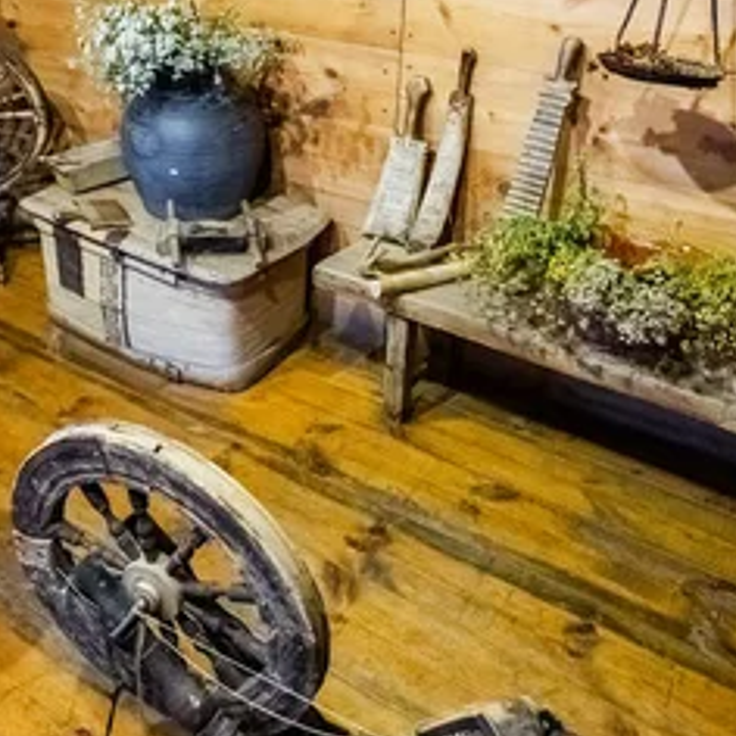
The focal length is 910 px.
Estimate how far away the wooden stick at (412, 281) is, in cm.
220.9
